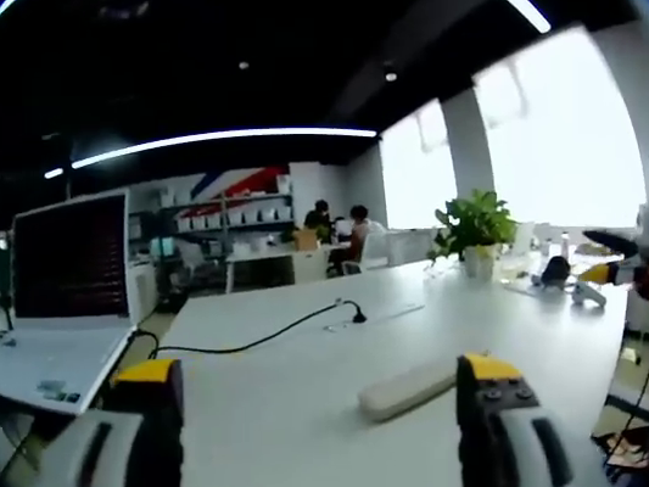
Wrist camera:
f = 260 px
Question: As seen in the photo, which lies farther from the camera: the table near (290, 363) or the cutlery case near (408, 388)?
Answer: The table

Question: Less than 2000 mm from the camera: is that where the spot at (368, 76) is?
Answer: No

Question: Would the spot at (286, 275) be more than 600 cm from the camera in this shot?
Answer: No

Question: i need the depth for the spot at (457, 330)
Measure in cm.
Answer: Around 49.4 cm

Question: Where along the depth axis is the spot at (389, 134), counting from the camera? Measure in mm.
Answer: Around 4091 mm

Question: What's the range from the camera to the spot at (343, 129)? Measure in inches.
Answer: Around 153.8 in

